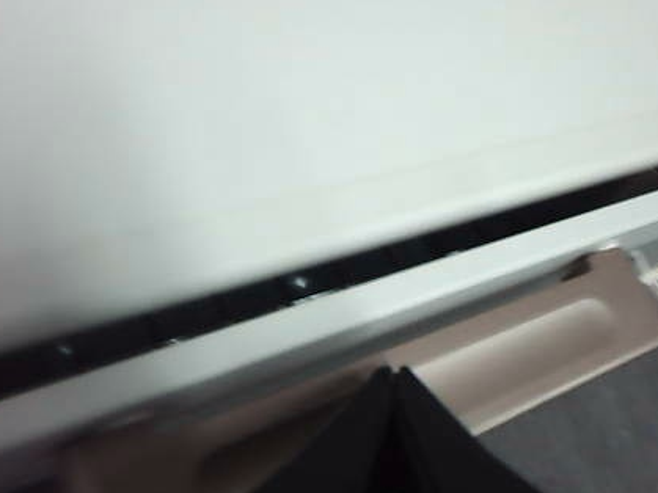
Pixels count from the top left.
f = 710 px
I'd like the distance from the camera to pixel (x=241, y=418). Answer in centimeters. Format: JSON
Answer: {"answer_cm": 12.3}
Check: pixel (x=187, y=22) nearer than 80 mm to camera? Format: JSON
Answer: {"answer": false}
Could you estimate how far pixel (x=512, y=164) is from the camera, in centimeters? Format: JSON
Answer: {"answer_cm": 15.1}
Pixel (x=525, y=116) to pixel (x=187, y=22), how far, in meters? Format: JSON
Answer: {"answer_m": 0.076}
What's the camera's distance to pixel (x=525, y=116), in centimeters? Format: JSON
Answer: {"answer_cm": 16.1}
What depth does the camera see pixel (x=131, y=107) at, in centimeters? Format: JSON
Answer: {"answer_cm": 13.5}
